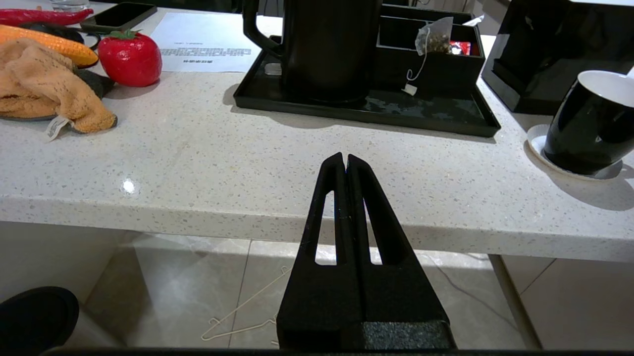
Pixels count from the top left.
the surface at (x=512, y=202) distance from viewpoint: 33.7 centimetres.
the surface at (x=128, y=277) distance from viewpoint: 111.8 centimetres.
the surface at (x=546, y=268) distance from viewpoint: 103.4 centimetres.
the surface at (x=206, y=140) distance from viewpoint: 36.9 centimetres.
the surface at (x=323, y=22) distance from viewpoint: 38.7 centimetres.
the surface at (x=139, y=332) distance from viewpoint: 99.9 centimetres.
